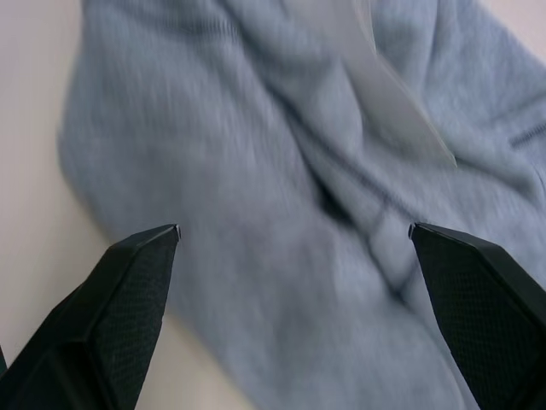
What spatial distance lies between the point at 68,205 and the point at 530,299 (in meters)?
0.175

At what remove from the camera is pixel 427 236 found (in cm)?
9.4

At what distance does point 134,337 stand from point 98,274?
15 millimetres

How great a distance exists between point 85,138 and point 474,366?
0.162 meters

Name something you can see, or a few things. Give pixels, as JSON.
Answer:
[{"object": "tag", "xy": [375, 77]}]

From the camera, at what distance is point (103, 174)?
0.489 ft

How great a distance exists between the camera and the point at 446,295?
3.28 inches

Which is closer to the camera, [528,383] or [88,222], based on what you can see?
[528,383]

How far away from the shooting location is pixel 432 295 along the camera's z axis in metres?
0.092

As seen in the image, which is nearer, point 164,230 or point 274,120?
point 164,230

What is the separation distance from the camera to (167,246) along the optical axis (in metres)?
0.093

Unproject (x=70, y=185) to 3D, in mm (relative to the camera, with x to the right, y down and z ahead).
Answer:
(-95, -9, 160)

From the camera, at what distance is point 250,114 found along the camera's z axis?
14.5 cm

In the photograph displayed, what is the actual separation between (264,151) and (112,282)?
0.090 meters

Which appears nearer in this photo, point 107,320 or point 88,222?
point 107,320

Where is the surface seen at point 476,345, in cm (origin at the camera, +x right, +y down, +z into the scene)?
(4.4, 3.0, 7.1)

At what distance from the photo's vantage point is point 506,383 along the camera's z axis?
6.2cm

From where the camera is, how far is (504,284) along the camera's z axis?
63mm
